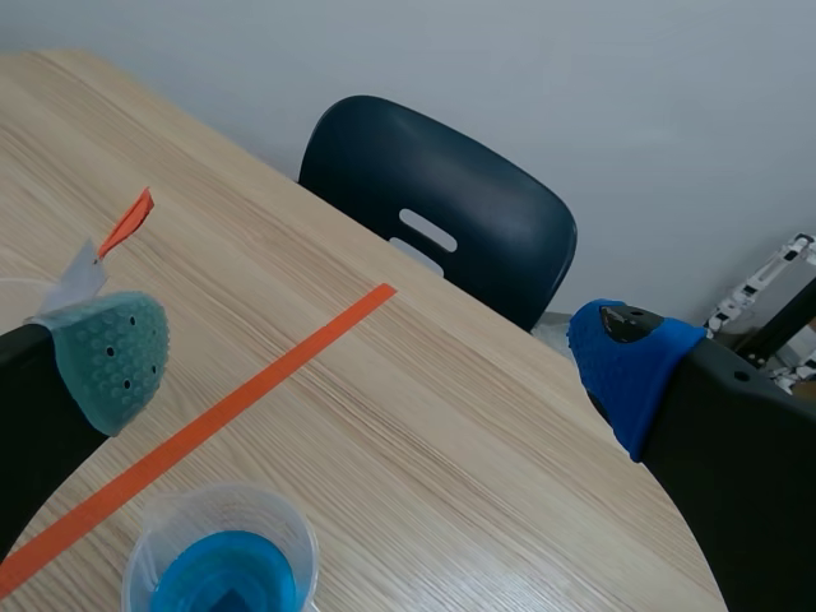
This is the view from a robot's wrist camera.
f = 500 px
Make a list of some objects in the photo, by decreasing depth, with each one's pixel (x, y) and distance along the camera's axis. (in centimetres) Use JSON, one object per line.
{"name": "dark blue chair", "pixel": [371, 158], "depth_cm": 77.2}
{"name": "orange tag", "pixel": [137, 214], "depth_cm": 31.2}
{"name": "orange tape strip", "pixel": [27, 560], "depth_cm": 30.4}
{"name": "clear plastic cup", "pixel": [175, 524], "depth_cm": 27.5}

